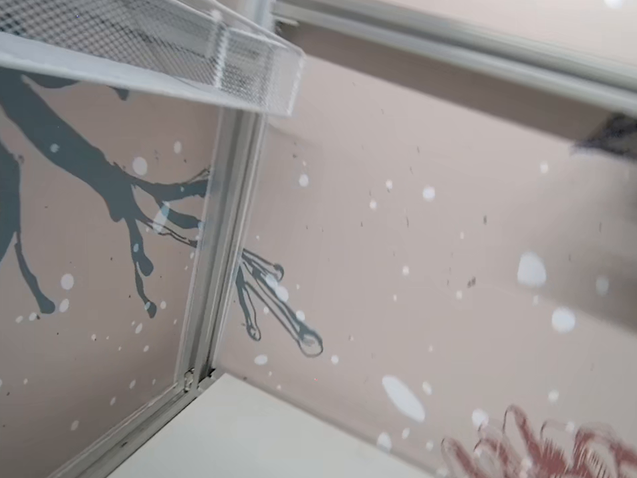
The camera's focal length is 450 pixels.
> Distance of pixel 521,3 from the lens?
about 437 mm
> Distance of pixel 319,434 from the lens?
about 504 mm
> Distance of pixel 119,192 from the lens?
about 395 mm
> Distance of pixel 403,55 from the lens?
about 481 mm
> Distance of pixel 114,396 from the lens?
about 475 mm
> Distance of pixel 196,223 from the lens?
about 522 mm
